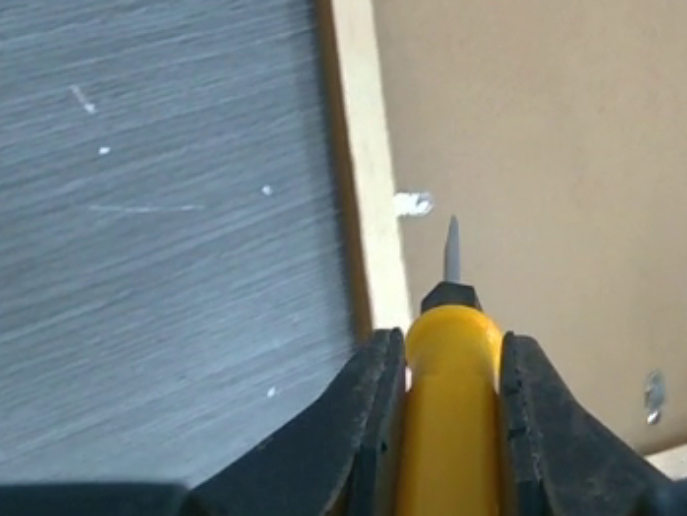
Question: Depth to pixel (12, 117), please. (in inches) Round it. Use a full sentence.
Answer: In this image, the depth of pixel (12, 117) is roughly 11 in.

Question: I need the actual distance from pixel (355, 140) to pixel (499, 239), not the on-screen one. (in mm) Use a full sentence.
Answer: The Euclidean distance from pixel (355, 140) to pixel (499, 239) measures 73 mm.

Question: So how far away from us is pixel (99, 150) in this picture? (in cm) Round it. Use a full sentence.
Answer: Along the camera's viewing axis, pixel (99, 150) is 29 cm out.

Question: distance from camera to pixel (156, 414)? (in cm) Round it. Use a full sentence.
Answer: The camera is separated from pixel (156, 414) by 30 cm.

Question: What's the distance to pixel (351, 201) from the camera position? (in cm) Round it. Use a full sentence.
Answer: In this image, the depth of pixel (351, 201) is roughly 32 cm.

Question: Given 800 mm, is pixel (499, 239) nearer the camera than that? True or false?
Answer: true

